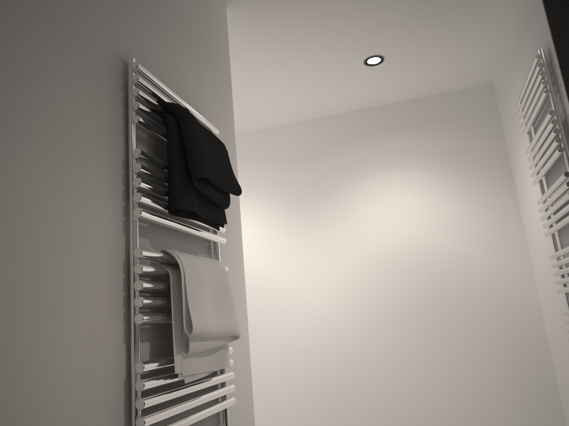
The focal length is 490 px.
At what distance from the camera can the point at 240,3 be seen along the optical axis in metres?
2.01

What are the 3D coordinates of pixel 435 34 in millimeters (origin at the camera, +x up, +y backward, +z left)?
(782, -2370, -729)

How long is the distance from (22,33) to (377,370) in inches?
98.0

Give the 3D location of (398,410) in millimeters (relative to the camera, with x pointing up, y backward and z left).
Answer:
(-1174, -2698, -626)

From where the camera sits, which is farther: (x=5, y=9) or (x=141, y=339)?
(x=141, y=339)

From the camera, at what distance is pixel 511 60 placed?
238 centimetres

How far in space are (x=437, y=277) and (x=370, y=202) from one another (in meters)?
0.58

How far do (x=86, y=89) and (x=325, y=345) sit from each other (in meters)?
2.25

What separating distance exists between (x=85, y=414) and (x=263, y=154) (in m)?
2.49

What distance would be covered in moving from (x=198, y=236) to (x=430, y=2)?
1492 mm

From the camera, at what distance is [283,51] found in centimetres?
239

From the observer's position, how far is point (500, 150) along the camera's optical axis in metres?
2.84

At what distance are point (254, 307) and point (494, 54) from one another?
78.5 inches

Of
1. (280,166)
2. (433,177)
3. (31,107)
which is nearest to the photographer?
(31,107)

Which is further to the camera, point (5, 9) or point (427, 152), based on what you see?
point (427, 152)

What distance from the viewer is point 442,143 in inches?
116

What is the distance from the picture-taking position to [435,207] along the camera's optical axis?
9.44 feet

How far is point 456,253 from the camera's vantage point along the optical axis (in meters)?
2.79

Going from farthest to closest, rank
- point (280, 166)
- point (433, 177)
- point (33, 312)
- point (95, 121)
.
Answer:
1. point (280, 166)
2. point (433, 177)
3. point (95, 121)
4. point (33, 312)

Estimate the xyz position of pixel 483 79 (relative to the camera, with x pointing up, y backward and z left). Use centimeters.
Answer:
(69, -288, -116)

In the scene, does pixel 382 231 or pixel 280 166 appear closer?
pixel 382 231

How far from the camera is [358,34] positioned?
2310 millimetres

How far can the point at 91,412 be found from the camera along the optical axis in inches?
35.2
